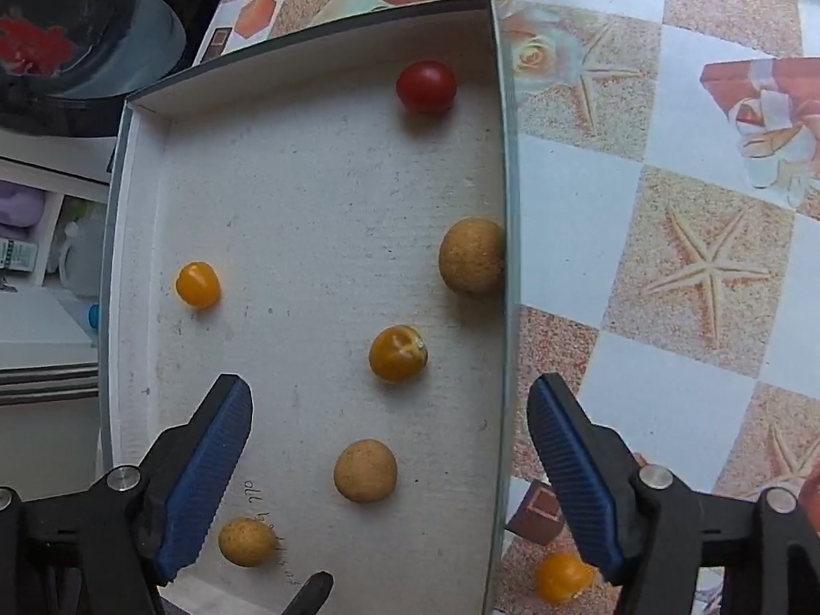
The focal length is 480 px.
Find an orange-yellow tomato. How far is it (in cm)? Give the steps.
Position in the image: (397, 351)
Opposite edges: (370, 367), (422, 340)
Apparent size = sqrt((422 - 370)**2 + (367 - 340)**2) = 59 px
Real size ~ 2.2 cm
Depth = focal length * real size / apparent size = 480 * 2.2 / 59 = 17.9 cm
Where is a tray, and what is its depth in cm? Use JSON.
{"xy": [277, 163], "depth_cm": 22.1}
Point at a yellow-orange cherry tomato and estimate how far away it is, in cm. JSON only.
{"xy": [564, 578], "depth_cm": 13.5}
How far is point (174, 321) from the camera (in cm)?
24.1
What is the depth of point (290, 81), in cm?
22.0
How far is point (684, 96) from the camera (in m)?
0.150
